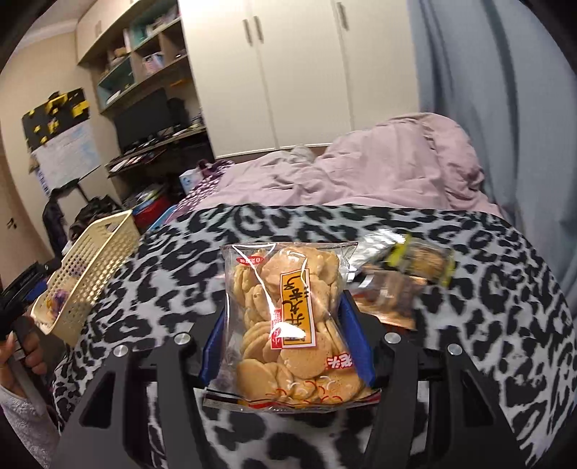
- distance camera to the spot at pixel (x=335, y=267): 4.6 inches.
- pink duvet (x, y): (x=379, y=170)
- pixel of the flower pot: No flower pot in view.
